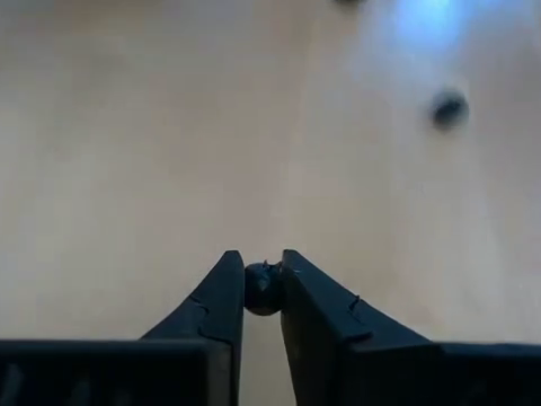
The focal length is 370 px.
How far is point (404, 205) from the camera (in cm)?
16.4
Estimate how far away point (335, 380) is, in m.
0.054
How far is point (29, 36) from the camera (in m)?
0.203
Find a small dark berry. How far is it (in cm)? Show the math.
Position in the image: (260, 289)
Opposite edges: (264, 262), (264, 315)
Size in the image = 315 - 262 = 53 px
Real size ≈ 1.4 cm
Depth = focal length · real size / size in the image = 370 · 1.4 / 53 = 9.8 cm
